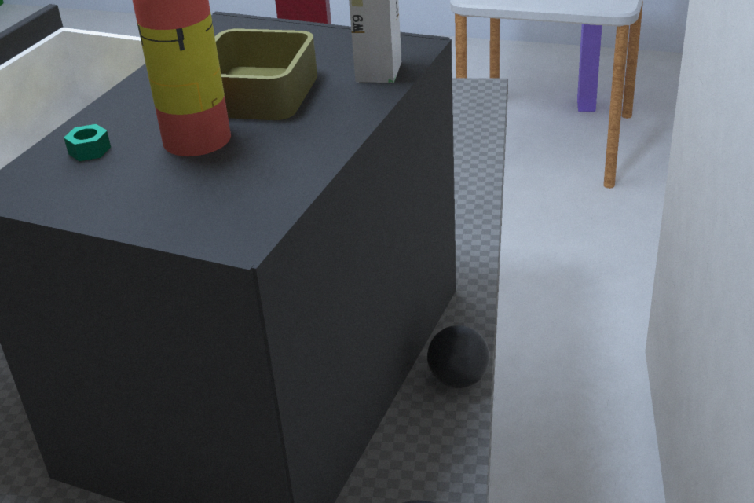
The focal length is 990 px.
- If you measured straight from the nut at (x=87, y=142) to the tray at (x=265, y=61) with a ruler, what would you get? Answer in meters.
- Looks like 0.212 m.
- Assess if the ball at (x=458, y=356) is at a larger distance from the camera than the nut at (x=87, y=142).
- yep
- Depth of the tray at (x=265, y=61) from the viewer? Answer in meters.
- Depth: 0.979 m.
